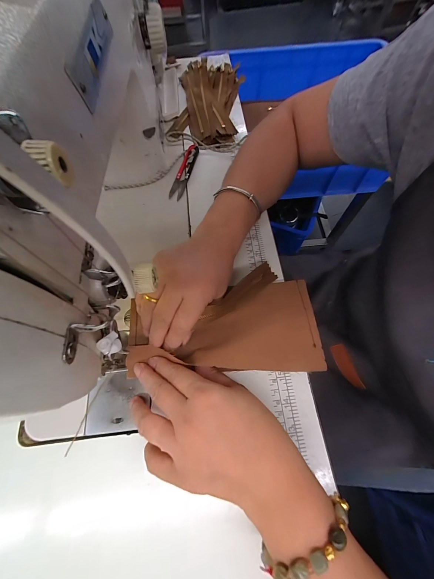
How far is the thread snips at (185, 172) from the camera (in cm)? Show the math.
Opposite edges: (192, 144), (170, 199)
Physical size: about 9.3 cm
Size in the image = sqrt((192 - 170)^2 + (199 - 144)^2) = 59 px
Focal length: about 230 px
Depth = focal length * physical size / size in the image = 230 * 9.3 / 59 = 36.3 cm
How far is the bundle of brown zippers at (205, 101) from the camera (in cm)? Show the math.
Opposite edges: (225, 62), (205, 145)
Physical size: about 15.5 cm
Size in the image = sqrt((225 - 205)^2 + (145 - 62)^2) = 85 px
Depth = focal length * physical size / size in the image = 230 * 15.5 / 85 = 41.9 cm
